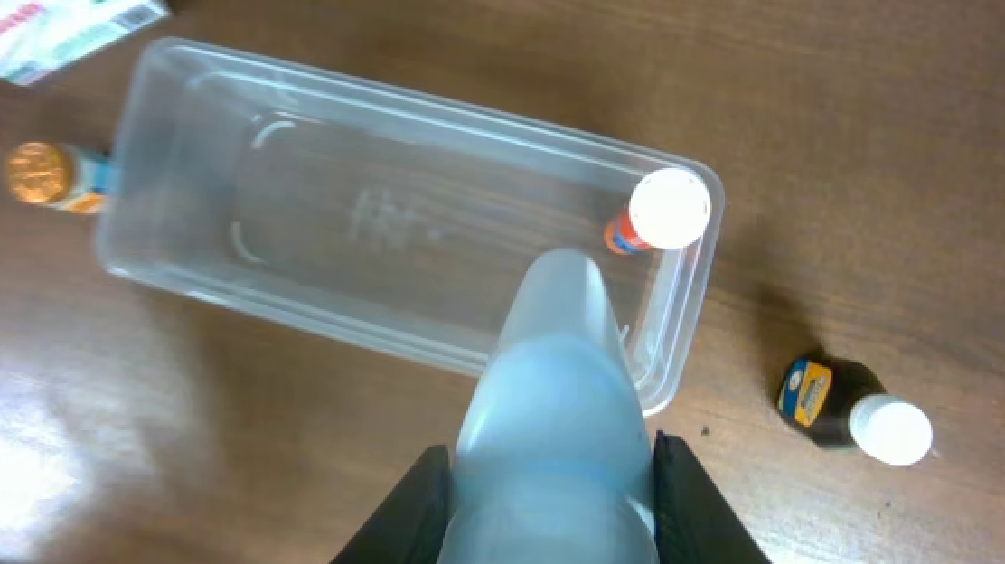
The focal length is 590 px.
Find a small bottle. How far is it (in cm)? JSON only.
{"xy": [837, 405], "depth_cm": 31.0}
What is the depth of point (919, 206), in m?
0.381
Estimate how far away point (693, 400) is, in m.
0.389
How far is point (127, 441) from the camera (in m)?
0.417
